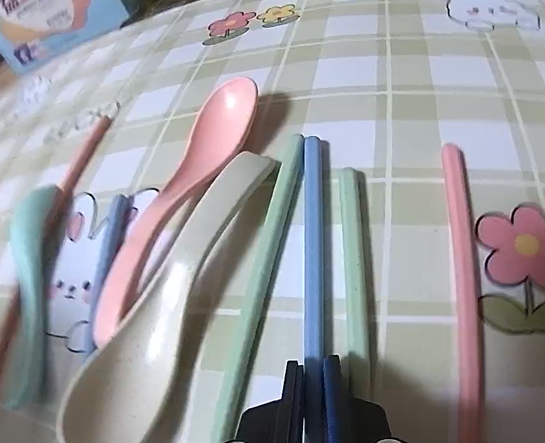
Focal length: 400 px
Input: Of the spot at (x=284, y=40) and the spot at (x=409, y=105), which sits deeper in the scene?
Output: The spot at (x=284, y=40).
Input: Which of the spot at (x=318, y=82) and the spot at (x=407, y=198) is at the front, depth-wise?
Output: The spot at (x=407, y=198).
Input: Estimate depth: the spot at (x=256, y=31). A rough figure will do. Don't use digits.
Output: Two hundred eighty-three millimetres.
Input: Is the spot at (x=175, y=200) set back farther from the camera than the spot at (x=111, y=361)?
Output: Yes.
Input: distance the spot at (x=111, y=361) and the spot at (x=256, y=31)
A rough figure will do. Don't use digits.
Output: Two hundred fifty-one millimetres.
